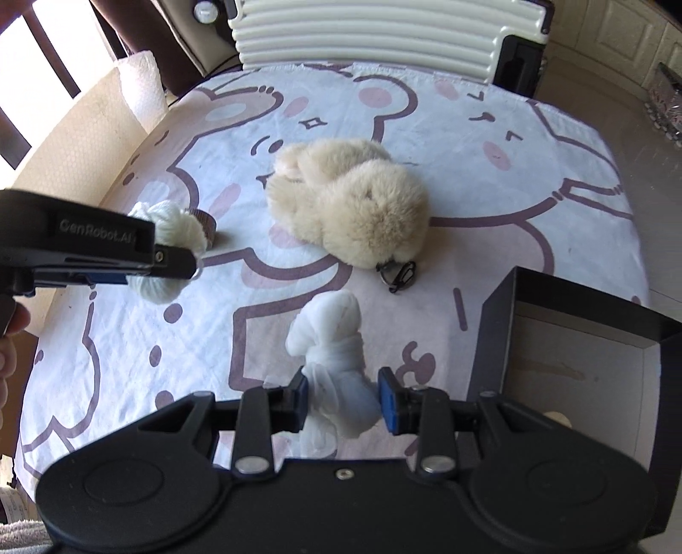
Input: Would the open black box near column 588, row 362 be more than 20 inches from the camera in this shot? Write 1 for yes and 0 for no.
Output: 0
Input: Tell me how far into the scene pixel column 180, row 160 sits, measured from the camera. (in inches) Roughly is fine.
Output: 12 inches
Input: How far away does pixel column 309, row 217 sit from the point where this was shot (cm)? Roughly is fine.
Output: 20 centimetres
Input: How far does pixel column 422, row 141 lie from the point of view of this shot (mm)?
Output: 272 millimetres
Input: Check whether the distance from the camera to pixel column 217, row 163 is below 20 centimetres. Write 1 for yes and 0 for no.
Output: 0
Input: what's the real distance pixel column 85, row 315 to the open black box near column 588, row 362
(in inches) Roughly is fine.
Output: 17 inches
